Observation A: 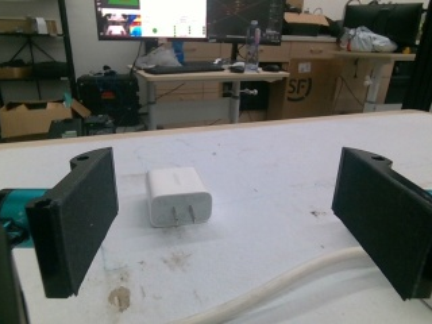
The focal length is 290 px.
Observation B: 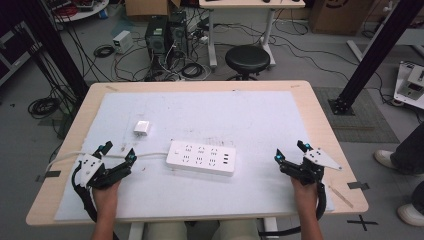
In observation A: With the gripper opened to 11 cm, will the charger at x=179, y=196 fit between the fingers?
Yes
